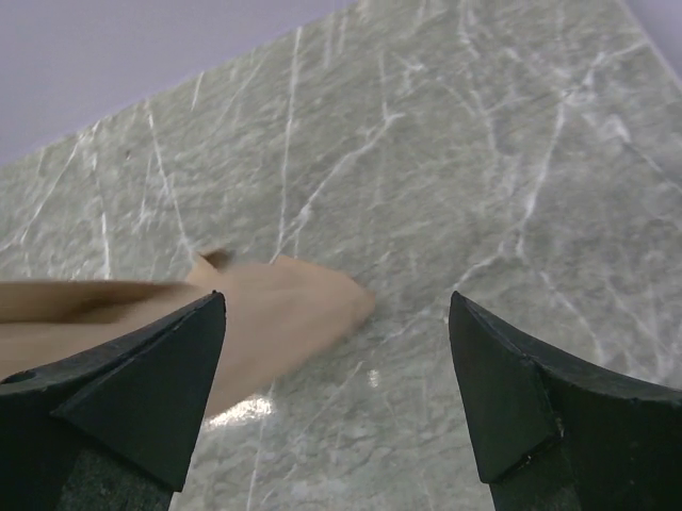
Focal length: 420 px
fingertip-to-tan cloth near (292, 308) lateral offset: 5.1 cm left
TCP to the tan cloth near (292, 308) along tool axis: 13.8 cm
